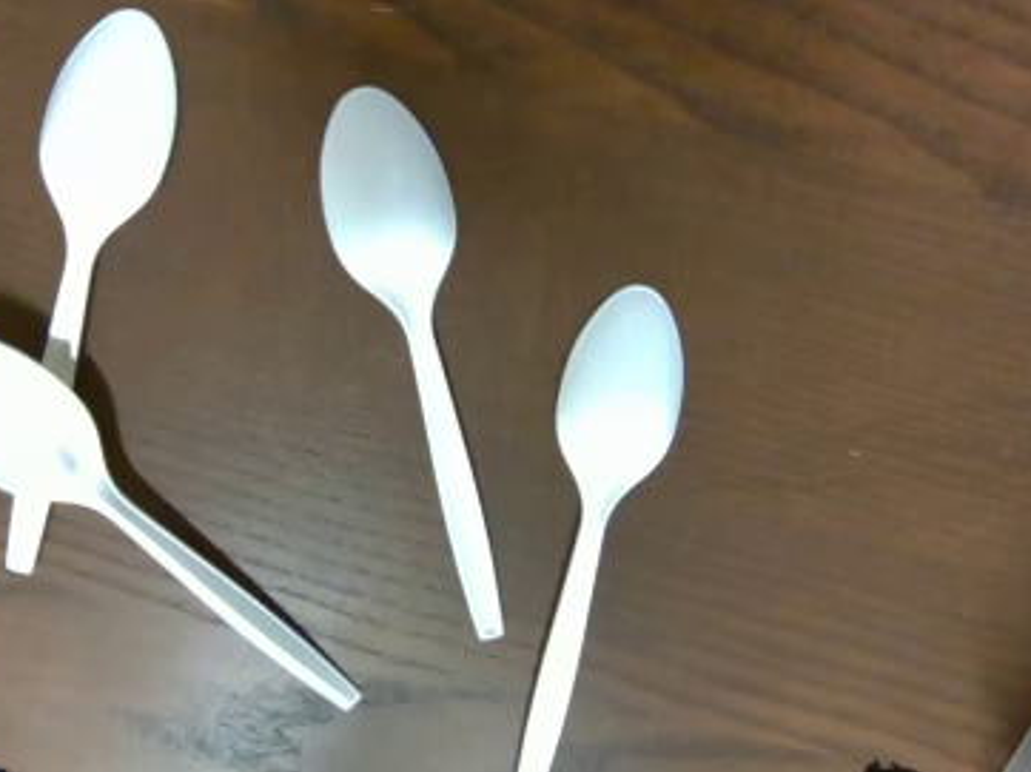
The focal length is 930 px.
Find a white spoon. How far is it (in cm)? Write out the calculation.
Position in the image: (388, 200)
Edge pixels: (365, 90), (470, 615)
Size in the image = √((470 − 365)² + (615 − 90)²) = 535 px
Actual size ≈ 16.0 cm
Depth = focal length × actual size / size in the image = 930 × 16.0 / 535 = 27.8 cm
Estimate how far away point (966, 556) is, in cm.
29.2
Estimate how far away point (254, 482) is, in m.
0.28
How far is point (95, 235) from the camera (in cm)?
26.8
